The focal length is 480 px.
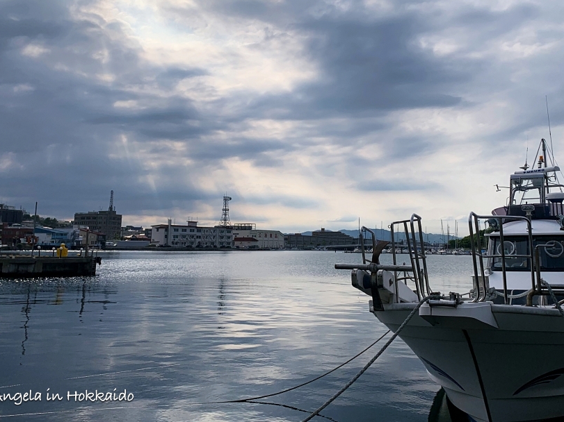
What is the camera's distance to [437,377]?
30.3ft

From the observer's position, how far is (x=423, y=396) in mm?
11078

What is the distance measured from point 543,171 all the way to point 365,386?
8.72m

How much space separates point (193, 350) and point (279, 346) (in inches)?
111

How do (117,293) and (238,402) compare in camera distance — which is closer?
(238,402)

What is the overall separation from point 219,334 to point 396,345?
665cm

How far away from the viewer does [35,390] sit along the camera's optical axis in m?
11.1

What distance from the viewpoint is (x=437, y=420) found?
9.69 metres

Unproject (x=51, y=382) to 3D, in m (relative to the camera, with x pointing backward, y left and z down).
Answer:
(-11.67, 5.42, 4.07)

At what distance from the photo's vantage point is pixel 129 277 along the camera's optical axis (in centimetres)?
5215

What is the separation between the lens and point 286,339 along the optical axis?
57.2 feet

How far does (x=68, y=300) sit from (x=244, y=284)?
1769cm

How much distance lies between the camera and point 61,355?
1454 centimetres

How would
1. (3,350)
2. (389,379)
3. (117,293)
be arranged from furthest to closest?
(117,293)
(3,350)
(389,379)

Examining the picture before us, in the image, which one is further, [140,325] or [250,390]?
[140,325]

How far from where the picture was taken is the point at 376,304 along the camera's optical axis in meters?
8.29

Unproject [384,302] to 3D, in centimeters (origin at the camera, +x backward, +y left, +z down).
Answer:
(-827, -179, 160)

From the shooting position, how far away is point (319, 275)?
60.8 metres

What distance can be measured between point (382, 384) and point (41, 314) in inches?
698

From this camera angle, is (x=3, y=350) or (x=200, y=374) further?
(x=3, y=350)

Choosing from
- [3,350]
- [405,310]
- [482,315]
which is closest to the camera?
[482,315]

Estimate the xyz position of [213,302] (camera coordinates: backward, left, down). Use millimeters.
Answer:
(-29896, 4221, 5658)

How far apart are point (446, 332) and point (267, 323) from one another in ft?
46.5
